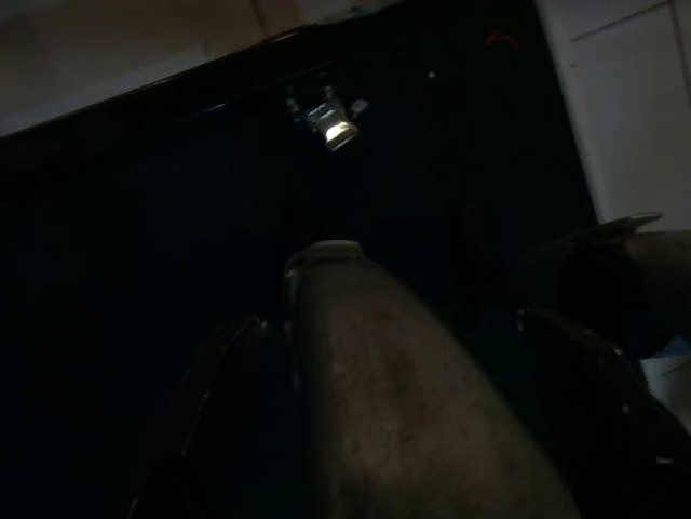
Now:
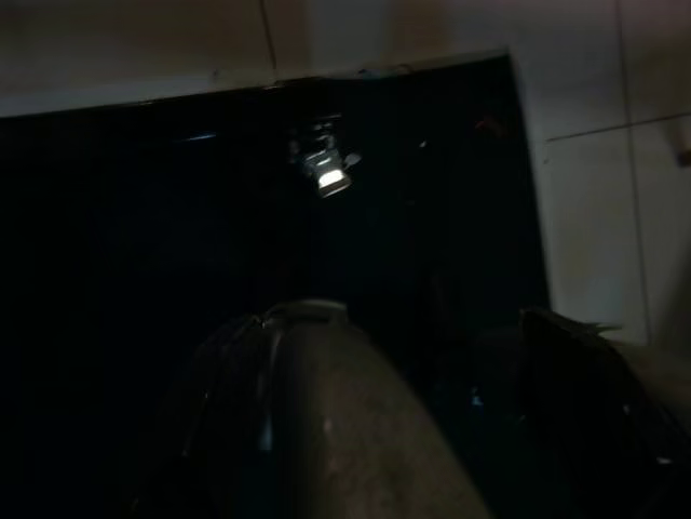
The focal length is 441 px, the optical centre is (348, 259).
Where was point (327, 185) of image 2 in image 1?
[334, 138]
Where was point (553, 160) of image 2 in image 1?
[581, 61]
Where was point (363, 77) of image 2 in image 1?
[355, 15]
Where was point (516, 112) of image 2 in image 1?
[532, 17]
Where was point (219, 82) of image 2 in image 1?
[211, 54]
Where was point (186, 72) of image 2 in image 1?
[177, 51]
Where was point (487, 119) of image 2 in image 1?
[499, 31]
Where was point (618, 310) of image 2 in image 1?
[679, 215]
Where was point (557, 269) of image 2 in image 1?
[602, 181]
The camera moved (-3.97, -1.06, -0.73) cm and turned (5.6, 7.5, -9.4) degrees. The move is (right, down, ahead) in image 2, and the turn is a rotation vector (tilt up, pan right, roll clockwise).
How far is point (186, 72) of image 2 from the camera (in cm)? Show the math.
Same point in image 1: (177, 51)
Lens distortion: small
Corrected for the turn = (177, 51) rotated by (-5.6, -7.5, 9.4) degrees = (151, 62)
Parallax in x = 151 − 186 = -35 px
Pixels from centre = 151 − 348 = -197 px
Depth = (focal length × move right − pixels from centre × move ahead) / parallax = (441 × (-3.97) − (-197) × (-0.73)) / (-35) = (-1750.77 − 143.81) / (-35) = -1894.58 / (-35) = 54.1 cm
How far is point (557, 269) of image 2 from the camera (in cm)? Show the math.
Same point in image 1: (602, 181)
Lens distortion: small
Corrected for the turn = (602, 181) rotated by (-5.6, -7.5, 9.4) degrees = (534, 263)
Parallax in x = 534 − 557 = -23 px
Pixels from centre = 534 − 348 = 186 px
Depth = (focal length × move right − pixels from centre × move ahead) / parallax = (441 × (-3.97) − 186 × (-0.73)) / (-23) = (-1750.77 − (-135.78)) / (-23) = -1614.99 / (-23) = 70.2 cm
